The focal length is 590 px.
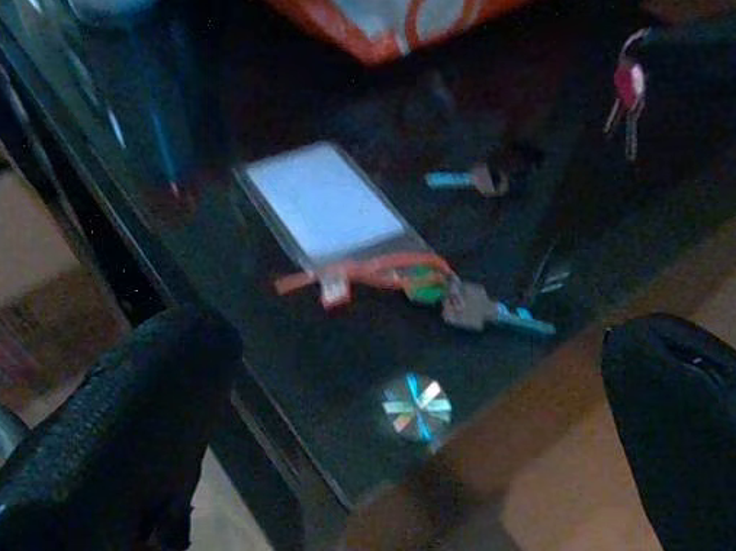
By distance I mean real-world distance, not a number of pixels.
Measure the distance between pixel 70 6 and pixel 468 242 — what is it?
1.212 ft

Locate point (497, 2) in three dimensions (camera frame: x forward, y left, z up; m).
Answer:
(0.433, -0.094, 0.198)

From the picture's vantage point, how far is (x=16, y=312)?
69.8 centimetres

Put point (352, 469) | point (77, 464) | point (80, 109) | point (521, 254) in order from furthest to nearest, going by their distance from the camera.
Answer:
point (80, 109) > point (521, 254) > point (352, 469) > point (77, 464)

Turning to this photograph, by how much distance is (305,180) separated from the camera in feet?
1.14

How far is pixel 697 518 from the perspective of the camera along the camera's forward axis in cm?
7.4

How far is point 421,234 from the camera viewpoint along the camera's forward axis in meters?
0.32

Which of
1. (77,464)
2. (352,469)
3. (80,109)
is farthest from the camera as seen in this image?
(80,109)

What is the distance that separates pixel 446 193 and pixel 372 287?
0.264ft

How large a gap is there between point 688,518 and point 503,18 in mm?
459

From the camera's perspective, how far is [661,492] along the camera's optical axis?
0.08m

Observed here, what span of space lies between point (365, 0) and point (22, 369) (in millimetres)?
664

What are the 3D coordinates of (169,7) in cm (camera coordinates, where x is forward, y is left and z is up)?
(45.6, 15.2, 20.4)

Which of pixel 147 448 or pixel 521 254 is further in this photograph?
pixel 521 254

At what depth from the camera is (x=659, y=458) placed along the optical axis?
0.08 meters

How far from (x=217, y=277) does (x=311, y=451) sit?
10.6 cm

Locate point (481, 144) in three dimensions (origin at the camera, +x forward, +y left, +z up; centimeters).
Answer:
(37.3, -7.1, 8.2)

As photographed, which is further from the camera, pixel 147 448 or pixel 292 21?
pixel 292 21

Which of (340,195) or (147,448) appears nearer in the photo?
(147,448)

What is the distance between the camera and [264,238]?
322 mm

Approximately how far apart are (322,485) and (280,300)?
92 mm

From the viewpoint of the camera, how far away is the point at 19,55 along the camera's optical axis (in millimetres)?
445

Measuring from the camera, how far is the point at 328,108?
394mm
